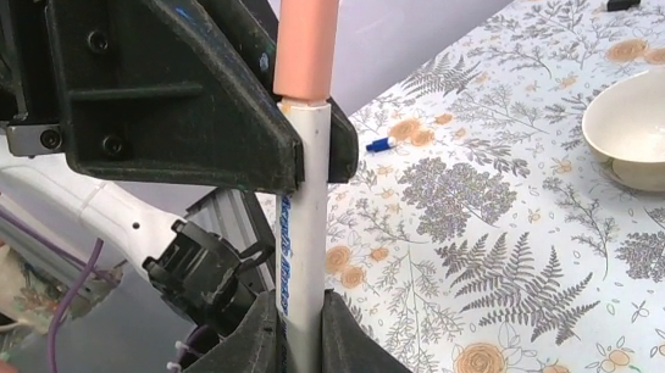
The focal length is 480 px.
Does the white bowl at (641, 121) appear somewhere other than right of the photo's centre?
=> no
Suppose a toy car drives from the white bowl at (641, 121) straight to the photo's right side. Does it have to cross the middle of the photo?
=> no
